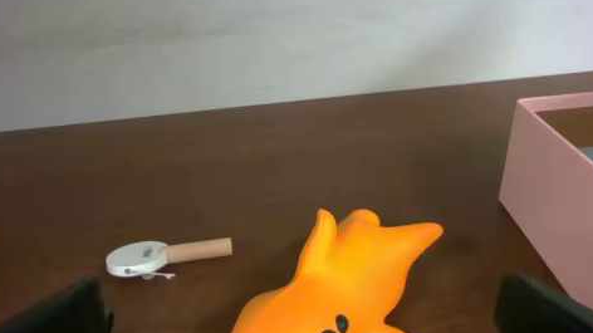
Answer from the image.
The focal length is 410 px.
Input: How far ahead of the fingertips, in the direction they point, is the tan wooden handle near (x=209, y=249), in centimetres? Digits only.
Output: 19.9
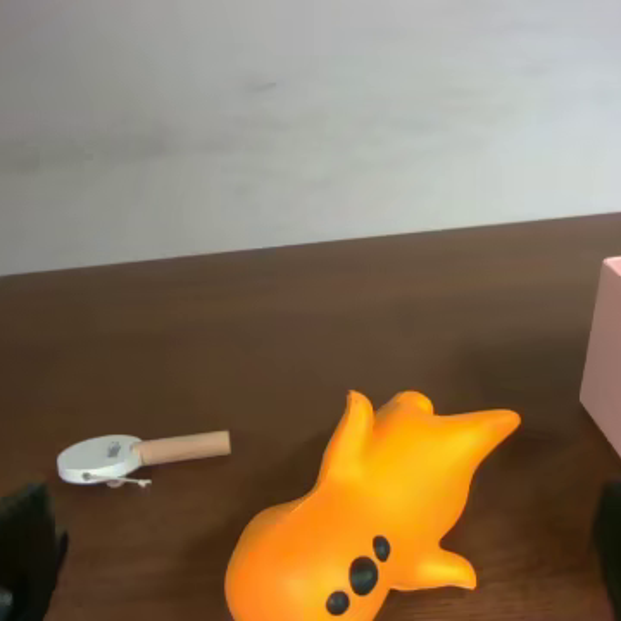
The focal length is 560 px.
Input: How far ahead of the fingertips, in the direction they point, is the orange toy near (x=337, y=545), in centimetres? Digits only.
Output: 8.2
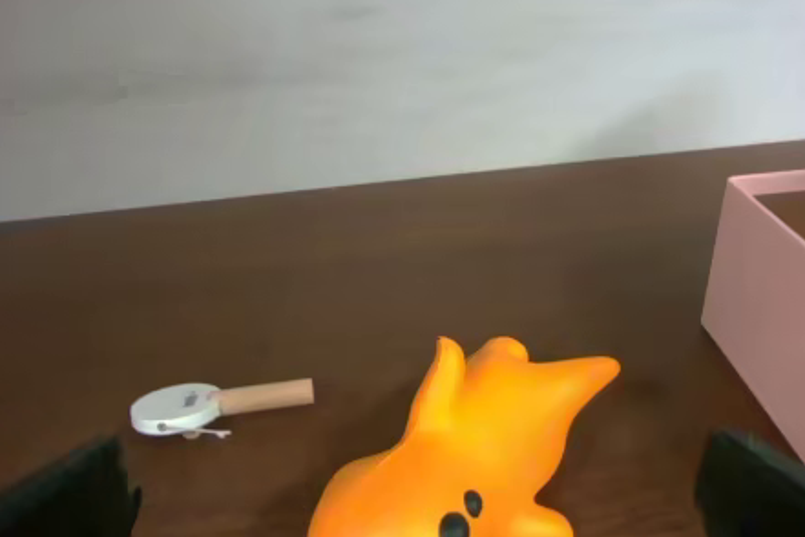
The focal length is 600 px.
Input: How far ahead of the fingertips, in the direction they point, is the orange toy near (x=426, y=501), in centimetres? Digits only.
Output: 8.2
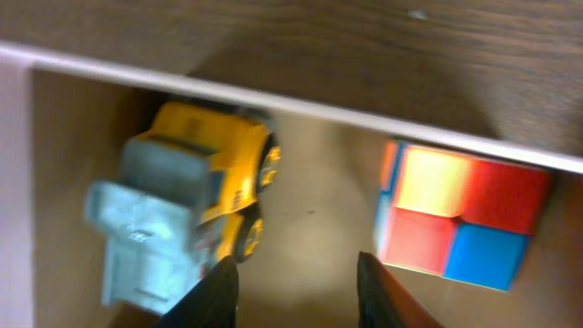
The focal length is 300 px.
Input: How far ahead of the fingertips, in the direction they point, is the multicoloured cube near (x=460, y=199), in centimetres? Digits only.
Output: 2.5
